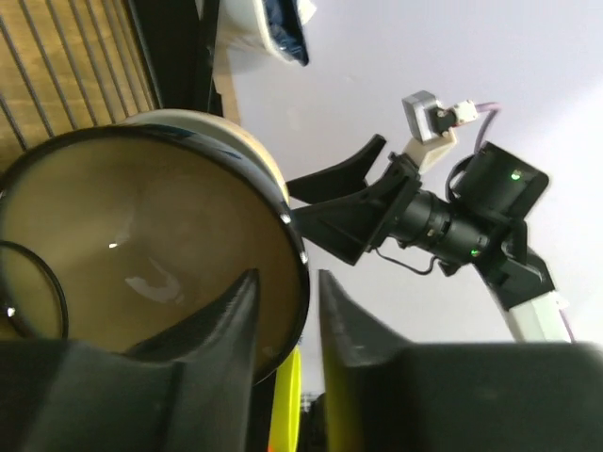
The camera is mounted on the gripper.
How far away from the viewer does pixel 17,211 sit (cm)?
13.5 cm, roughly.
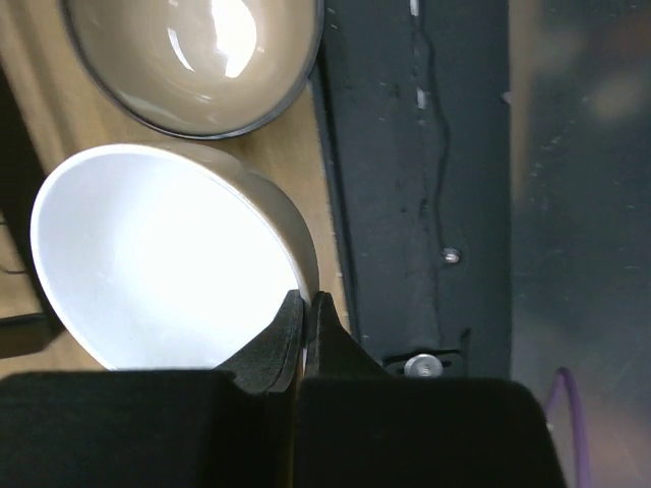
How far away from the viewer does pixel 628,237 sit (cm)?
31.0 cm, roughly.
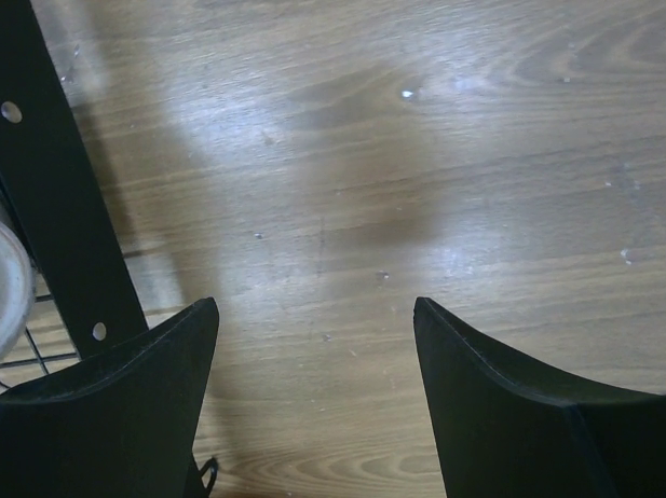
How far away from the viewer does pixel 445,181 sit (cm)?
20.2 cm, roughly.
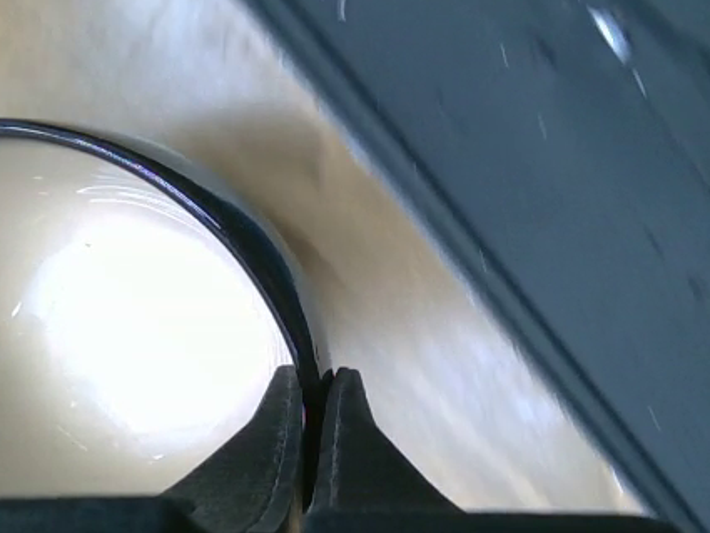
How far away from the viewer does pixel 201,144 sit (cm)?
20.1 cm, roughly.
